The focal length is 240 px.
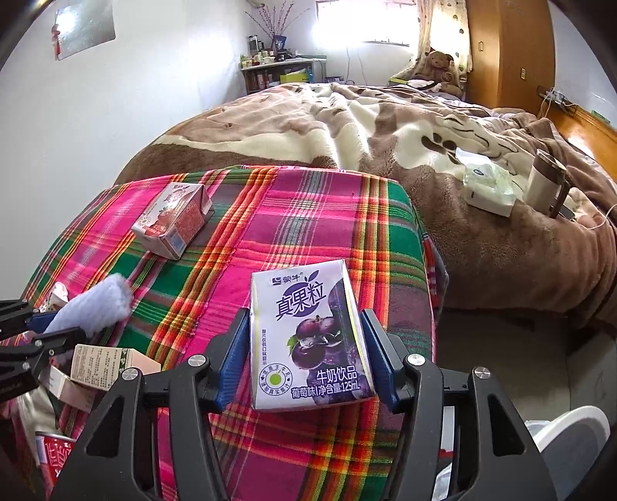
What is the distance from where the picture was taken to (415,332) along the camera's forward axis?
13.6 cm

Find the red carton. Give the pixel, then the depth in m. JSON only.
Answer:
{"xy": [174, 219], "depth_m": 0.191}

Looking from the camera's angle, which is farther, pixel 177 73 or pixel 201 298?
pixel 177 73

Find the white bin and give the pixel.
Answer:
(571, 436)

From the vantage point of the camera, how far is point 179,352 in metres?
0.139

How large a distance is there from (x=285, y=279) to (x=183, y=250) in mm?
136

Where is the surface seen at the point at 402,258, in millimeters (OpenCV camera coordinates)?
(79, 2, 178)

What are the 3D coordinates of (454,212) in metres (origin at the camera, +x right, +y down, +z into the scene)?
(0.248, -0.072, 0.328)

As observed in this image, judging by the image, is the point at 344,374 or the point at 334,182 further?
the point at 334,182

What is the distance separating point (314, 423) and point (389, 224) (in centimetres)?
17.2

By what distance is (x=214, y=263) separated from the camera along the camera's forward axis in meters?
0.192

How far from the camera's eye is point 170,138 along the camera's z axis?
531 mm

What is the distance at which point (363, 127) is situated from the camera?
527 millimetres

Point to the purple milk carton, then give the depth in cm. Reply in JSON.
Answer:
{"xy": [309, 339], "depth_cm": 9.7}

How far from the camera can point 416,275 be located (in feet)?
0.549

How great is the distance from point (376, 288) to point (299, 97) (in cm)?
104.2

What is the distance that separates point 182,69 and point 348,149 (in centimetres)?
158.6

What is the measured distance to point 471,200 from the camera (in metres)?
0.326

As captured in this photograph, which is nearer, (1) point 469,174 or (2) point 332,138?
(1) point 469,174

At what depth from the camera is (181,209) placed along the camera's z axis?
0.198 meters
